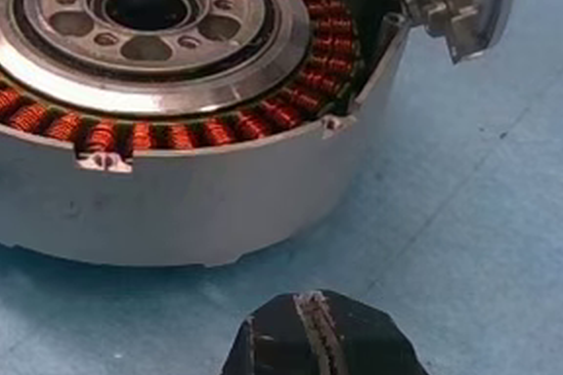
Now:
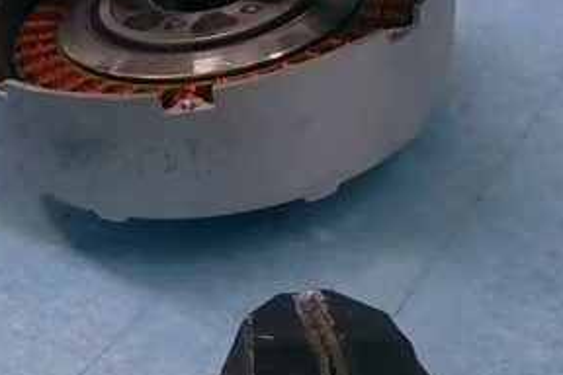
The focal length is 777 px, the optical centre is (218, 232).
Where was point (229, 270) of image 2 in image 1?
[113, 314]
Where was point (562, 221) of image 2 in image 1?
[445, 329]
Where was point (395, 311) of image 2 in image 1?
out of view
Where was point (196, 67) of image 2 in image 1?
[120, 102]
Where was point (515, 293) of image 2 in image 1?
out of view
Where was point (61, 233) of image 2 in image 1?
out of view
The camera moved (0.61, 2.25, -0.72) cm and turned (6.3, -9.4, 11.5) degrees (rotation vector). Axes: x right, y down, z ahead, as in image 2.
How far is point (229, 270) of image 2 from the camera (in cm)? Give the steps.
Same point in image 1: (113, 314)
Lens distortion: small
Corrected for the turn = (113, 314) rotated by (-6.3, 9.4, -11.5) degrees = (267, 407)
Parallax in y = 407 - 270 = 137 px
Pixels from centre = 407 - 232 = 175 px
Depth = (focal length · move down - pixels from centre · move ahead) / parallax = (777 · 2.25 - 175 · (-0.72)) / 137 = (1748.25 - (-126)) / 137 = 1874.25 / 137 = 13.7 cm
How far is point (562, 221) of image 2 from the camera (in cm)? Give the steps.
Same point in image 1: (445, 329)
Lens distortion: small
Corrected for the turn = (445, 329) rotated by (-6.3, 9.4, -11.5) degrees = (622, 361)
Parallax in y = 361 - 221 = 140 px
Pixels from centre = 361 - 232 = 129 px
Depth = (focal length · move down - pixels from centre · move ahead) / parallax = (777 · 2.25 - 129 · (-0.72)) / 140 = (1748.25 - (-92.88)) / 140 = 1841.13 / 140 = 13.2 cm
